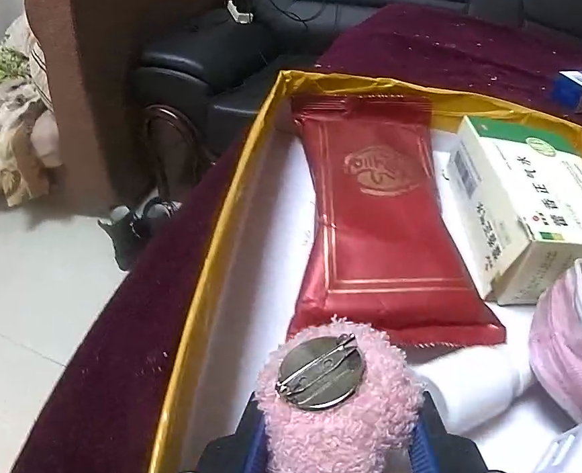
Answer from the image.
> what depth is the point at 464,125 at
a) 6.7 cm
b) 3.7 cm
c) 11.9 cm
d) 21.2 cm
d
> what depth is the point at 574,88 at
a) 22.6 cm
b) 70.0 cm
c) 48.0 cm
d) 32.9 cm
d
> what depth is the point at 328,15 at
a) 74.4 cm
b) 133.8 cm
b
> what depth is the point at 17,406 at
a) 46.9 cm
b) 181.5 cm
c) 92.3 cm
c
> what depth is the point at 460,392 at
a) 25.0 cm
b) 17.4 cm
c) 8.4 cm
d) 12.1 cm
d
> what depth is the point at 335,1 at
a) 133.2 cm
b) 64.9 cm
a
